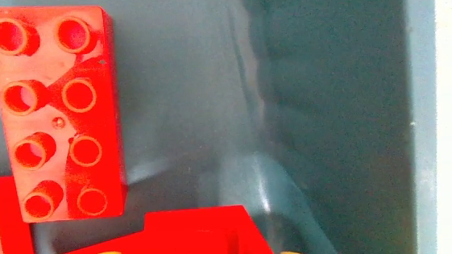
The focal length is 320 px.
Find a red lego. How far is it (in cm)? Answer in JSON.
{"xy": [52, 58], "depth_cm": 8.7}
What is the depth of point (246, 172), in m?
0.124
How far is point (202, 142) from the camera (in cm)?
11.9
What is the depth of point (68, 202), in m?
0.098
